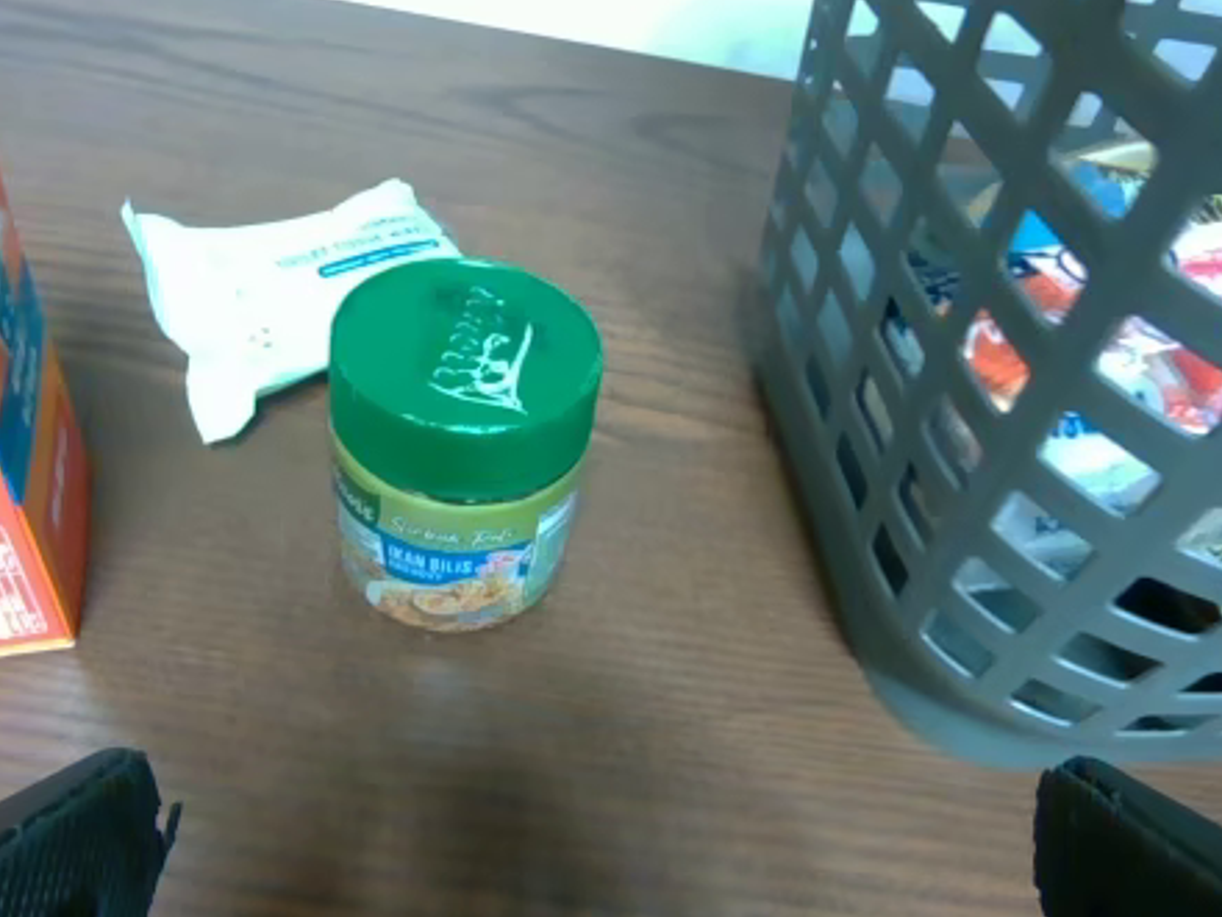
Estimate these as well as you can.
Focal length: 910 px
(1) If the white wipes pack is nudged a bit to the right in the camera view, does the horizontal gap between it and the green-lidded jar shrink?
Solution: yes
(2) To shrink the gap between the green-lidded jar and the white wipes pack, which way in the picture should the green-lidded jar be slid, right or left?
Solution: left
